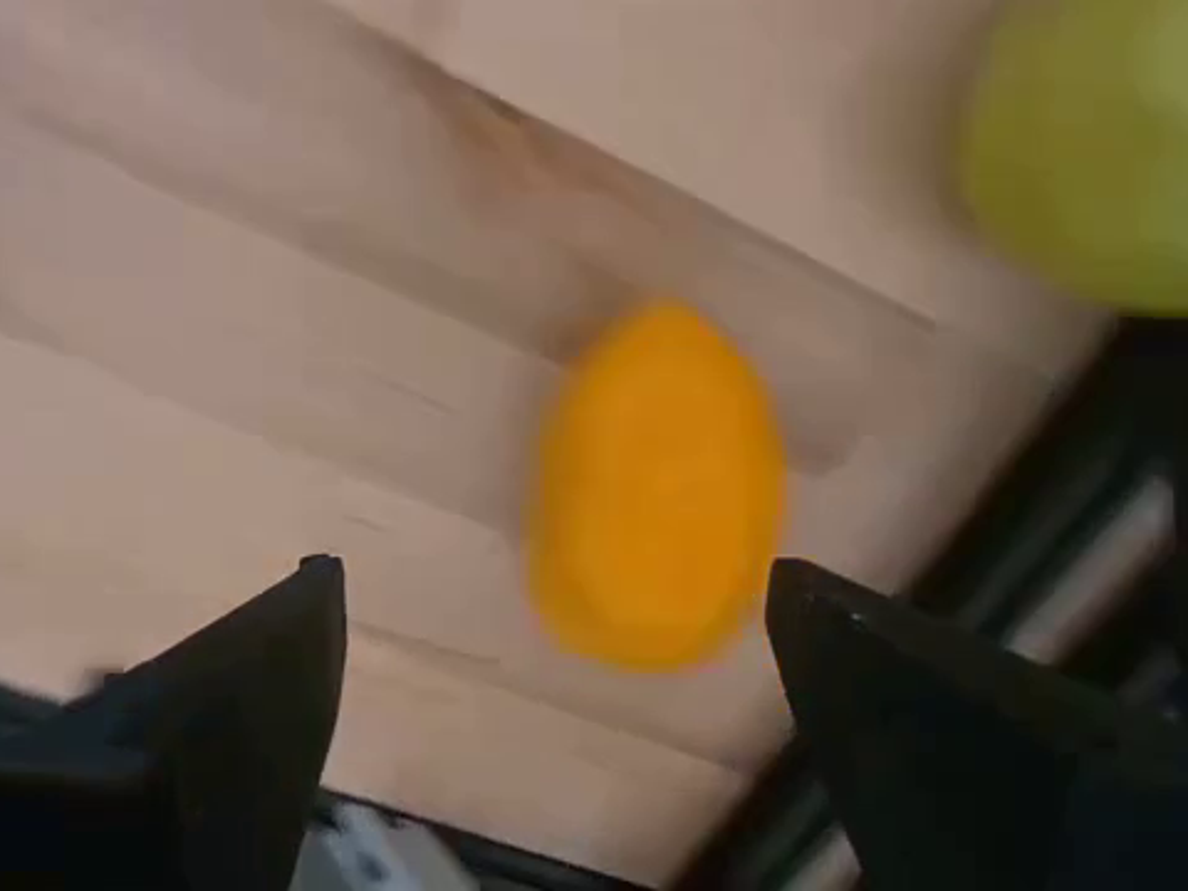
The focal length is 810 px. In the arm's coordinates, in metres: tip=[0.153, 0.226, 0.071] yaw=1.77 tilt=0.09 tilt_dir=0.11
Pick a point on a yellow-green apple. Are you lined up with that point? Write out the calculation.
Yellow-green apple: pixel (1129, 144)
Spot straight below the gripper: (550, 409)
Offset right in the picture ≈ 0.081 m
Offset up in the picture ≈ 0.055 m
Picture right, in the arm's axes = (cos(yaw), sin(yaw)) = (cos(1.77), sin(1.77)) = (-0.198, 0.980)
Picture up, in the arm's axes = (-sin(yaw), cos(yaw)) = (-0.980, -0.198)
Move = offset right × picture right + offset up × picture up = 0.081 × (-0.198, 0.980) + 0.055 × (-0.980, -0.198) = (-0.070, 0.068) m
Goal = tip + move = (0.153, 0.226) + (-0.070, 0.068) = (0.083, 0.294) m
Distance to move = √((-0.070)² + 0.068²) = 0.098 m
Lined up (within 0.02 m)? 0.098 ≥ 0.02, so no
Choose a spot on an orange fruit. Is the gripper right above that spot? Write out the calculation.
Orange fruit: pixel (657, 483)
Spot straight below the gripper: (550, 409)
Offset right in the picture ≈ 0.021 m
Offset up in the picture ≈ -0.009 m
Picture right, in the arm's axes = (cos(yaw), sin(yaw)) = (cos(1.77), sin(1.77)) = (-0.198, 0.980)
Picture up, in the arm's axes = (-sin(yaw), cos(yaw)) = (-0.980, -0.198)
Move = offset right × picture right + offset up × picture up = 0.021 × (-0.198, 0.980) + (-0.009) × (-0.980, -0.198) = (0.005, 0.022) m
Goal = tip + move = (0.153, 0.226) + (0.005, 0.022) = (0.158, 0.248) m
Distance to move = √(0.005² + 0.022²) = 0.023 m
Lined up (within 0.02 m)? 0.023 ≥ 0.02, so no
